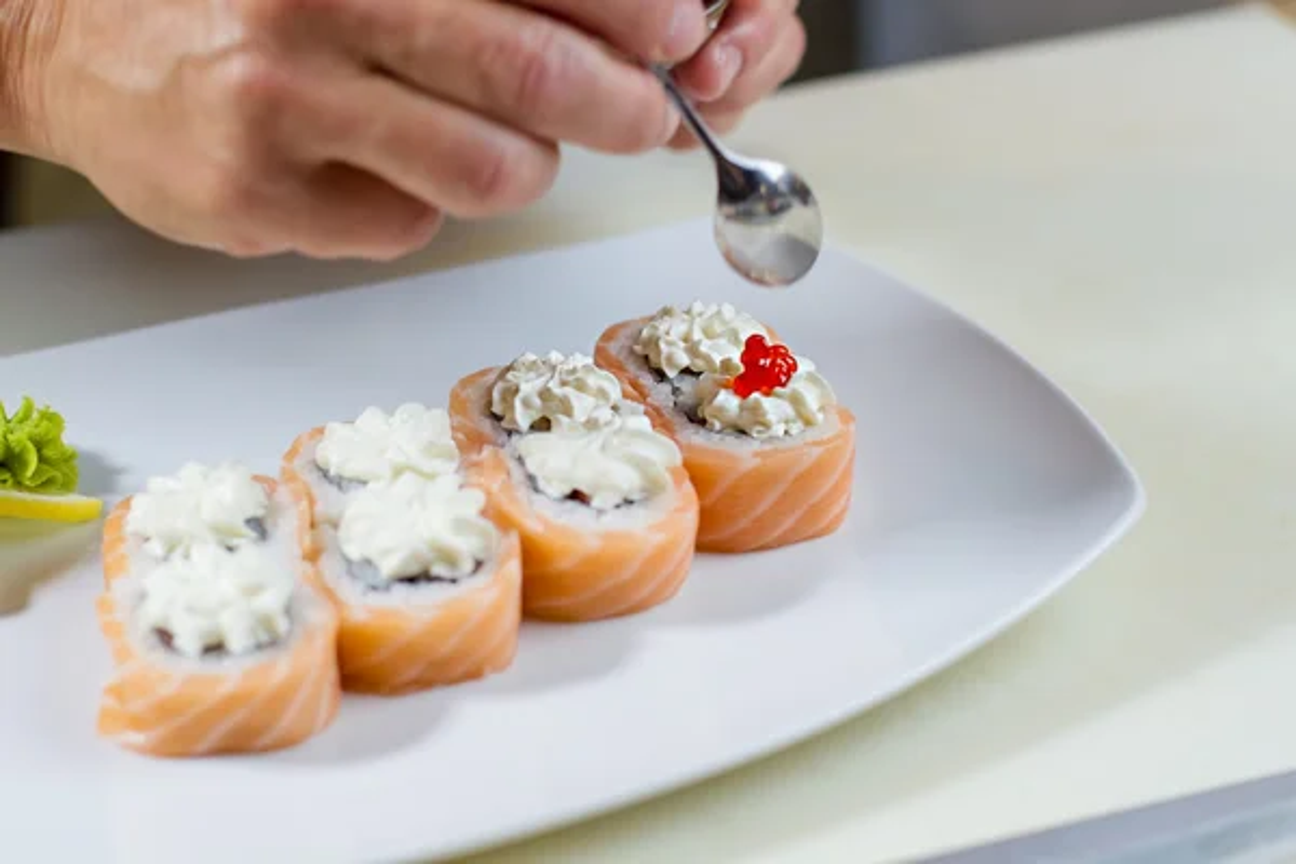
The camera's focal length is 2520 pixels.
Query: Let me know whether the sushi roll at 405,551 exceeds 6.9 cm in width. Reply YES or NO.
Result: NO
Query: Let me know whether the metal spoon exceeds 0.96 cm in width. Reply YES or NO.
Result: YES
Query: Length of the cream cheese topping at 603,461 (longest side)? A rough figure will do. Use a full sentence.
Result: The estimated length of the cream cheese topping at 603,461 is 3 cm.
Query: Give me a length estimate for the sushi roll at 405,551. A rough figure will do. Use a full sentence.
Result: Based on the photo, the length of the sushi roll at 405,551 is estimated at 5 cm.
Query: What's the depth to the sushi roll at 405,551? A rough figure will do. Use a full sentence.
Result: The sushi roll at 405,551 is at a depth of 48 cm.
